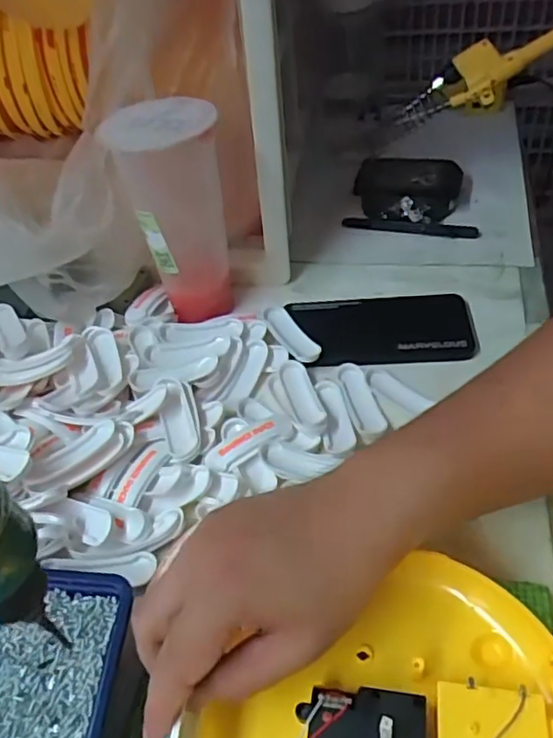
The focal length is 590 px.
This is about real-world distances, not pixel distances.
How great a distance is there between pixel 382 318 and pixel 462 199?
0.204m

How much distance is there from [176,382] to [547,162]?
4.832 feet

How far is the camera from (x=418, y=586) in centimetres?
32.0

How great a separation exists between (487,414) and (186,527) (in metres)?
0.209

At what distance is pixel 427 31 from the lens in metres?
1.477

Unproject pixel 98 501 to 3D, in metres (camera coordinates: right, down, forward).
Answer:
(-0.122, 0.090, 0.404)

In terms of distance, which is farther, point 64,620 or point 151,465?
point 151,465

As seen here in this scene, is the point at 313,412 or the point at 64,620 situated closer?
the point at 64,620

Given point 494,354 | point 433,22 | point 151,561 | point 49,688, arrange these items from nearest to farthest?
point 49,688 → point 151,561 → point 494,354 → point 433,22

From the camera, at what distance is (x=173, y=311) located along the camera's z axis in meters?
0.554

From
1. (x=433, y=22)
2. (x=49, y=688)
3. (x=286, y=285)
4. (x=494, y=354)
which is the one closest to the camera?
(x=49, y=688)

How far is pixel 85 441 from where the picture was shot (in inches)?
16.90

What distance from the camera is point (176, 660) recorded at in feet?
0.825

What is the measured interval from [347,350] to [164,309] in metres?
0.186

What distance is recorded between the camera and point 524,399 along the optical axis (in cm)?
31.6

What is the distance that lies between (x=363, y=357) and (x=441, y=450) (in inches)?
7.72

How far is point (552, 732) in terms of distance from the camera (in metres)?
0.267

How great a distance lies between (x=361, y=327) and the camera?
507mm

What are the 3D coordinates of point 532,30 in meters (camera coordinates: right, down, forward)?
(0.626, -0.827, 1.445)

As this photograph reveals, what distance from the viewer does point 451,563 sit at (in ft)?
1.046

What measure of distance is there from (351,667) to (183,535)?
5.49 inches

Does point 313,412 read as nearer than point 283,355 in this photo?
Yes

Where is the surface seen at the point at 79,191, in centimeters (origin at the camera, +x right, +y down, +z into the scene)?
(-16.0, -14.5, 48.2)
